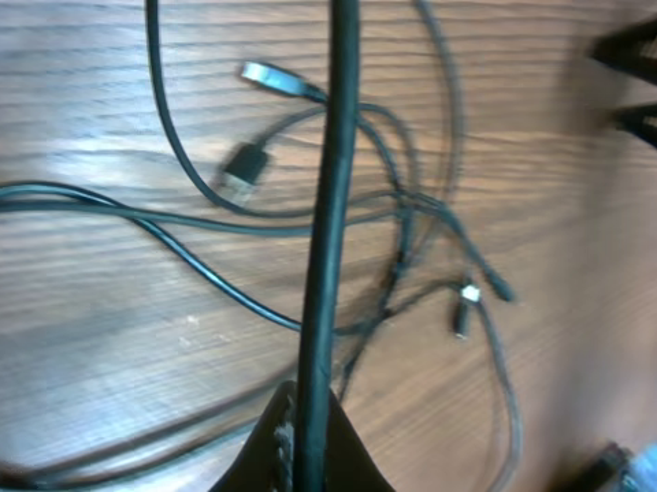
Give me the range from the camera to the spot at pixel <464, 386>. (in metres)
0.342 m
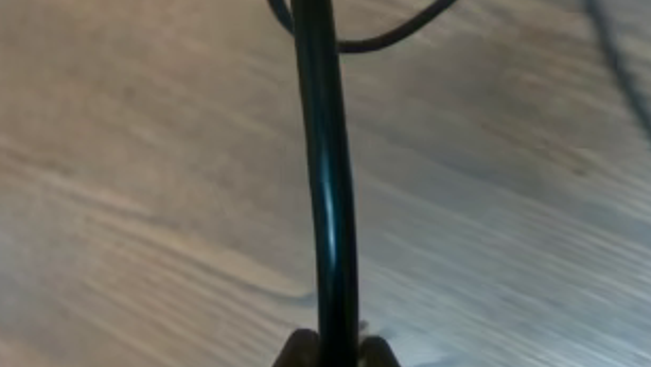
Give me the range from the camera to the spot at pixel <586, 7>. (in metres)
0.256 m
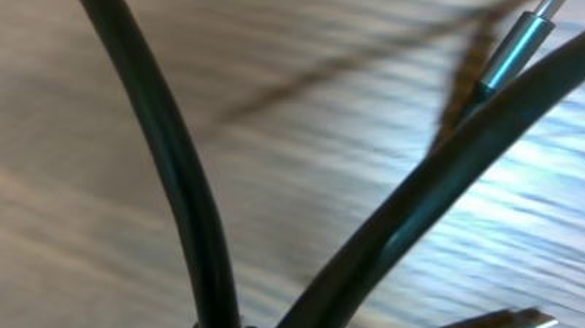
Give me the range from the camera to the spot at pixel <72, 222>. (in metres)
0.167 m
